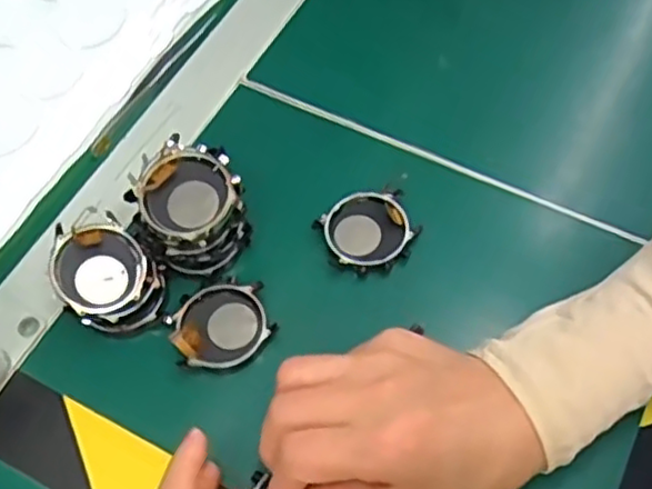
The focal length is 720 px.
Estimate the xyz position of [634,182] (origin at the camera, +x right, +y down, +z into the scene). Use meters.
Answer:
(0.189, -0.038, 0.440)

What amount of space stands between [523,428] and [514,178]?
20.7 centimetres

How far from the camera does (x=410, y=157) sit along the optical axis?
1.375ft

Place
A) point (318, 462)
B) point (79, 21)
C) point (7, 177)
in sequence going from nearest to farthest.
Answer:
point (318, 462) < point (7, 177) < point (79, 21)

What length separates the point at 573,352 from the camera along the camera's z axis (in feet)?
0.988

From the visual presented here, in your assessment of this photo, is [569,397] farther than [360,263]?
No

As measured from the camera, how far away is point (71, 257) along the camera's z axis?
36.4 centimetres

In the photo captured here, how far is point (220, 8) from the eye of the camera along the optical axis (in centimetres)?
50.4

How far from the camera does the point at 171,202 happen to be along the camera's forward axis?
35.3 centimetres

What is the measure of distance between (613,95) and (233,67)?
237 mm

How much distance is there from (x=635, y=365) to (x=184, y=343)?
0.662 feet

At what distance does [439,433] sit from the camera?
0.902 feet

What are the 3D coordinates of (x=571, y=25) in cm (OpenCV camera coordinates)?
(15.5, -13.9, 45.6)

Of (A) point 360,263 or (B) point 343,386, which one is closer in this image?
(B) point 343,386

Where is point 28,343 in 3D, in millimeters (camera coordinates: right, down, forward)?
(-153, 51, 374)

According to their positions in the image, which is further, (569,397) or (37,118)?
(37,118)

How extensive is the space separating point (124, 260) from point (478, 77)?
23.4 centimetres

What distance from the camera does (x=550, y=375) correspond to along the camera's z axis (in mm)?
297

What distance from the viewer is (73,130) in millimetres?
449

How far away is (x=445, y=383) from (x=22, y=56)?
35.2cm

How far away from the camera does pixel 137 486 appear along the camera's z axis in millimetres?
333

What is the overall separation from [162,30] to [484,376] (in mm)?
319

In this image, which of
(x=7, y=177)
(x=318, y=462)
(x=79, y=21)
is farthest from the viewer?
(x=79, y=21)
